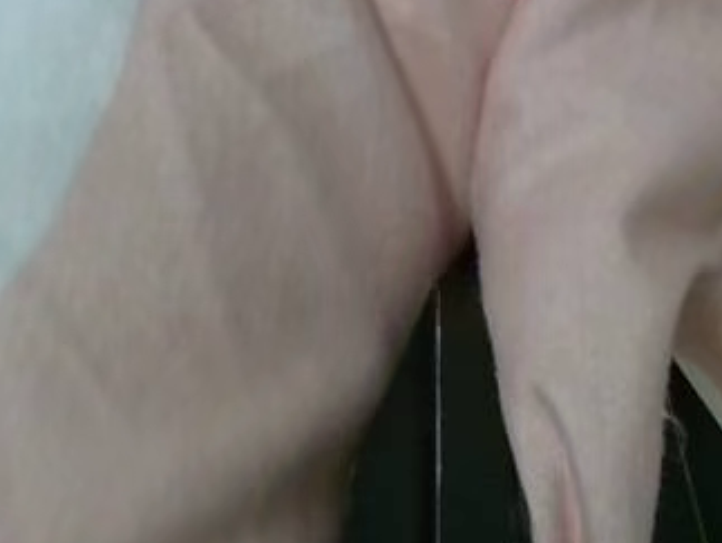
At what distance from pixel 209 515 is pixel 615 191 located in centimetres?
4.3

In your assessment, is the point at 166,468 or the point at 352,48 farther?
the point at 352,48

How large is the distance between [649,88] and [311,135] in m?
0.03

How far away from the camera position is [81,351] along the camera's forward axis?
0.232 ft

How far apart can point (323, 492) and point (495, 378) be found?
0.68 inches

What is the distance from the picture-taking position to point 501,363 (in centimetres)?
7.7

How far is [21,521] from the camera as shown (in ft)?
0.22

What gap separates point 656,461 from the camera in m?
0.07

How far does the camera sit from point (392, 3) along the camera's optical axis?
0.10m

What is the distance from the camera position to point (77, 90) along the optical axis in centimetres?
7.9

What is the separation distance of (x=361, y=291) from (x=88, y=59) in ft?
0.11

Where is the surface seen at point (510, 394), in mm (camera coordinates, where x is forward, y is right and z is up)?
(74, 12, -10)

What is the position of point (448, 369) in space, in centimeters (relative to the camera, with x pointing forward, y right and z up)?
(8.2, 0.8, -0.9)

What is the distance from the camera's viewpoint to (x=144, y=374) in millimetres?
71

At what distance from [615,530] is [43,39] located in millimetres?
63

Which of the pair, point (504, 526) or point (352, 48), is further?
point (352, 48)

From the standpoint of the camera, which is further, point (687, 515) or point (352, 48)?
point (352, 48)

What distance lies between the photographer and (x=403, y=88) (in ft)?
0.31

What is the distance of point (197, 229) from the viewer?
0.08 m

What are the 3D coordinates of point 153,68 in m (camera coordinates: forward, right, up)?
(0.081, -0.019, 0.018)

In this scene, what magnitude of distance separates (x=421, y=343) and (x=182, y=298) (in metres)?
0.02
